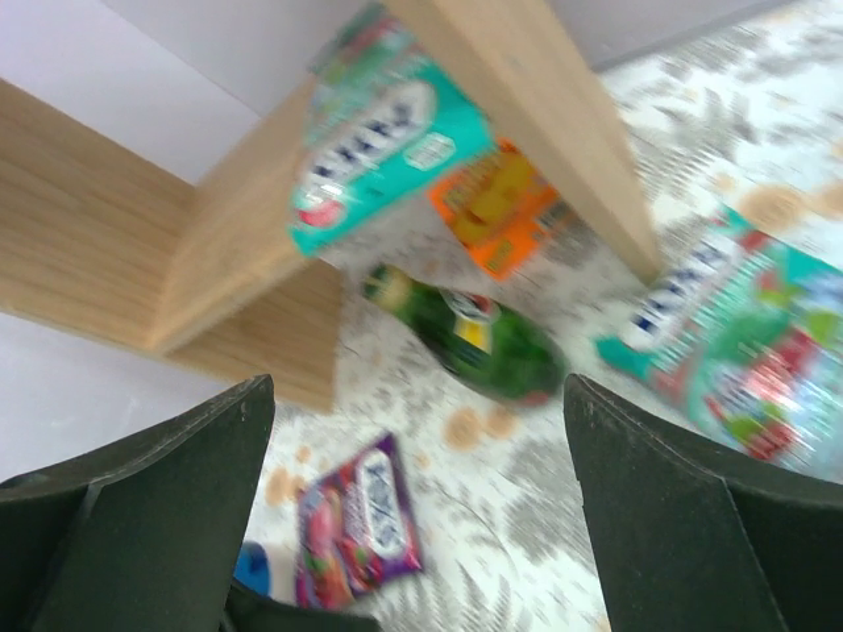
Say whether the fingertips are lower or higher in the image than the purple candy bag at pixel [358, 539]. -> higher
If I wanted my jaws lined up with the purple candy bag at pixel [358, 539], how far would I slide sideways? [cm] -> left by 5 cm
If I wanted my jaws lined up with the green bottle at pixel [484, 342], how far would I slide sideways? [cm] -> right by 4 cm
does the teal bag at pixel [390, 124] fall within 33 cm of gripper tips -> yes
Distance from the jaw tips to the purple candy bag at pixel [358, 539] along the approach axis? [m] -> ~0.06 m
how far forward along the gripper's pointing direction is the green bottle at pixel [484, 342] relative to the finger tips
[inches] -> ~5 in
